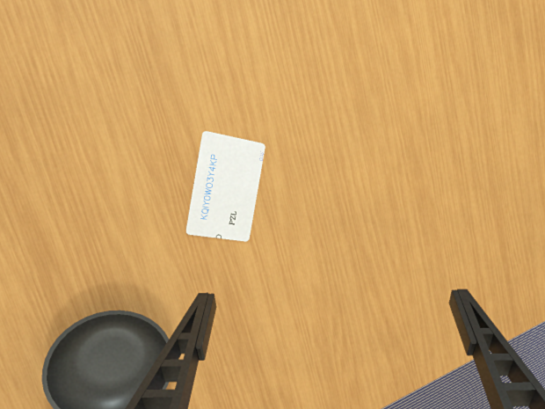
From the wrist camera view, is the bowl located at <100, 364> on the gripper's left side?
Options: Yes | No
Yes
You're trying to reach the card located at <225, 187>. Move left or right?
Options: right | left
left
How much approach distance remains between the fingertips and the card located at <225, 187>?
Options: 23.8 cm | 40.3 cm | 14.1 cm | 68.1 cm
23.8 cm
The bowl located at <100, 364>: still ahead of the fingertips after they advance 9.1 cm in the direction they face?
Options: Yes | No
Yes
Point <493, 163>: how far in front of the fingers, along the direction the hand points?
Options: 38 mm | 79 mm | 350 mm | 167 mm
350 mm
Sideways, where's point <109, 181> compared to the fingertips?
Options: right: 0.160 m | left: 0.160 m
left: 0.160 m
